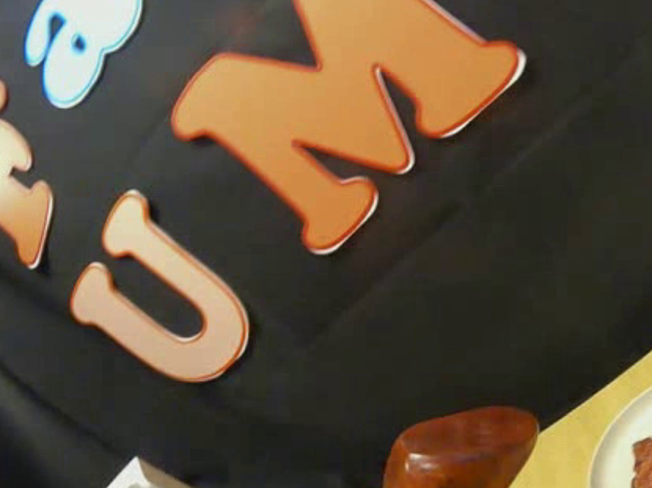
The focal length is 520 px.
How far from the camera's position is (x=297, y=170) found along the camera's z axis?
0.608 metres

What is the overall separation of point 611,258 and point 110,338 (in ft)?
2.684

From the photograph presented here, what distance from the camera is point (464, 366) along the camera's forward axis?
64.4 cm

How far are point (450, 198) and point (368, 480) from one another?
584 millimetres

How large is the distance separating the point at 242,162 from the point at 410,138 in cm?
21.8

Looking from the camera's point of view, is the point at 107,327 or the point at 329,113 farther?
the point at 107,327

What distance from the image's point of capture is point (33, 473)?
85.0 centimetres

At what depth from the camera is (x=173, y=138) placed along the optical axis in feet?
2.147

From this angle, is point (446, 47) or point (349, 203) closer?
point (446, 47)

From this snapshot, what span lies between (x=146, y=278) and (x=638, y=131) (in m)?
0.728

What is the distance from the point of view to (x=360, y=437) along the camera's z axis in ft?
2.465

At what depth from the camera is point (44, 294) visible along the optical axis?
84.7 cm

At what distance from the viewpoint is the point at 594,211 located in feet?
1.695

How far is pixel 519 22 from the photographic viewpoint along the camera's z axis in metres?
0.474

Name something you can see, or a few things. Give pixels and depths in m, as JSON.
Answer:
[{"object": "wooden spoon", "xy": [448, 480], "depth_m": 0.083}]

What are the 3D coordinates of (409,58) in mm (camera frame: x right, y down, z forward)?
(86, -238, 524)

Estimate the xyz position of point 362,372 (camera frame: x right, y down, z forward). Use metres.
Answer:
(0.048, 0.210, 0.698)

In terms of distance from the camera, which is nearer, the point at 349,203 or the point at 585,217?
the point at 585,217
